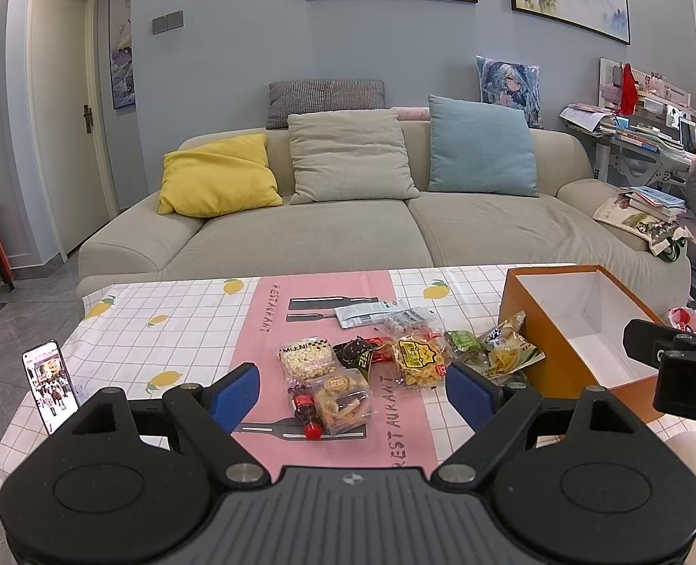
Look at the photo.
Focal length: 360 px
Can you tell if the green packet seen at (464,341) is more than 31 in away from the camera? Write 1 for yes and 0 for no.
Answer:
0
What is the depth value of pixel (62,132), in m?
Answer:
It's 1.910 m away.
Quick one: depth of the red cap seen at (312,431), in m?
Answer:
Looks like 0.425 m.
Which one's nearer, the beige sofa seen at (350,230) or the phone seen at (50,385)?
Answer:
It looks like the phone is nearer.
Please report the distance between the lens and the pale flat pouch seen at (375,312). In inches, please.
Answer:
The pale flat pouch seen at (375,312) sits about 26.2 in away.
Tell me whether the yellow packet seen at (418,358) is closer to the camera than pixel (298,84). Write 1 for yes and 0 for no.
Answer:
1
